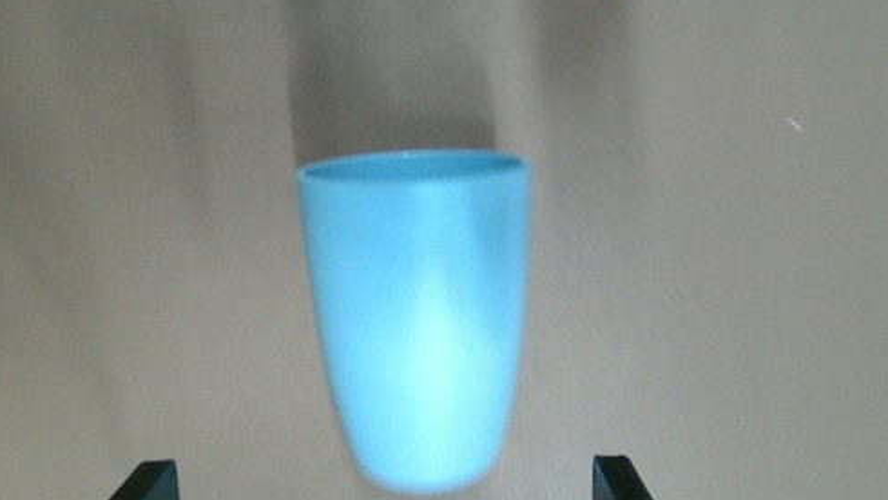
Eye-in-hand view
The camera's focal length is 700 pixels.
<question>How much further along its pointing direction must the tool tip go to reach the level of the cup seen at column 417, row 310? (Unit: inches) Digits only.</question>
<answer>2.3</answer>
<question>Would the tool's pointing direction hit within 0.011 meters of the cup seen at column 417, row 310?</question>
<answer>No</answer>
